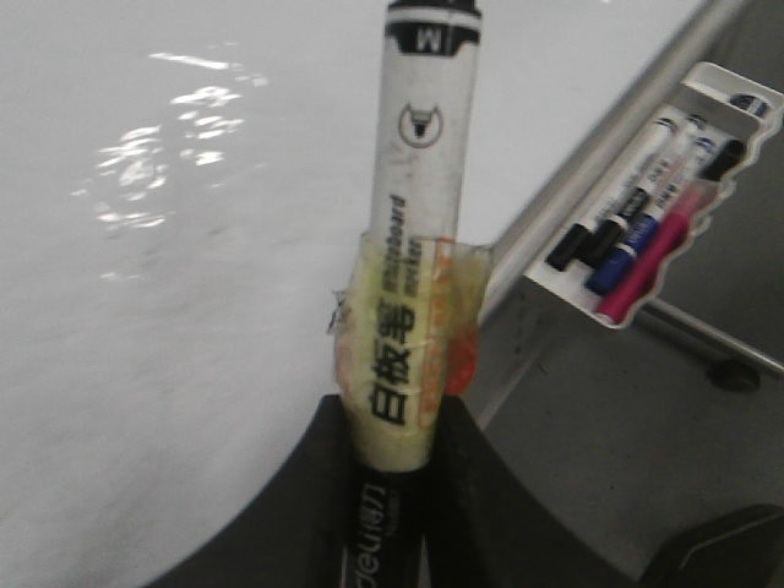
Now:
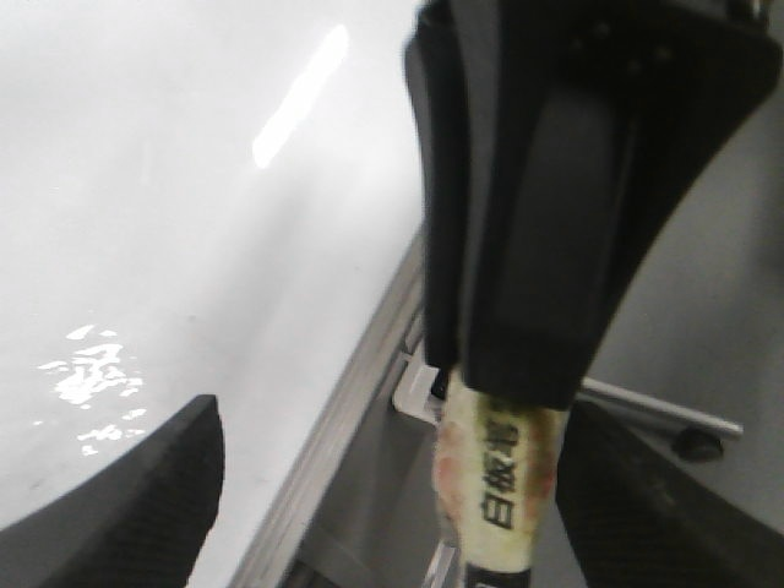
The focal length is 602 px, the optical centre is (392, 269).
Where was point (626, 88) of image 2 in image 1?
moved
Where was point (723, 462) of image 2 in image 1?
[756, 396]
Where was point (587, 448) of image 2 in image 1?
on the gripper
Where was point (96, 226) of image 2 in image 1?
out of view
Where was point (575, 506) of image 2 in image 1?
on the gripper
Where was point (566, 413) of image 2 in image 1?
on the gripper
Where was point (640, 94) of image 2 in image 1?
moved
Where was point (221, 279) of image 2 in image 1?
hidden
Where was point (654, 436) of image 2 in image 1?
[693, 359]
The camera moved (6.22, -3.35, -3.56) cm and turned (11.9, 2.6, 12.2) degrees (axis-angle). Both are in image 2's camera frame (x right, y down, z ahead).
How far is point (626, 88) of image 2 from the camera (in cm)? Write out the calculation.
In image 1: it moved, so can't triangulate
Depth ≈ 9.3 cm
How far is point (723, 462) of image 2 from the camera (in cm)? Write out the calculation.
In image 1: (756, 396)
Lens distortion: small
With the camera's turn undone = (756, 396) rotated by (-11.9, -2.6, -12.2) degrees = (770, 446)
Disparity in x = 770 - 723 = 47 px
Pixels from centre = 770 - 392 = 378 px
Depth = (focal length · move right - pixels from centre · move ahead) / disparity = (602 · 6.22 - 378 · (-3.56)) / 47 = (3744.44 - (-1345.68)) / 47 = 5090.12 / 47 = 108.3 cm
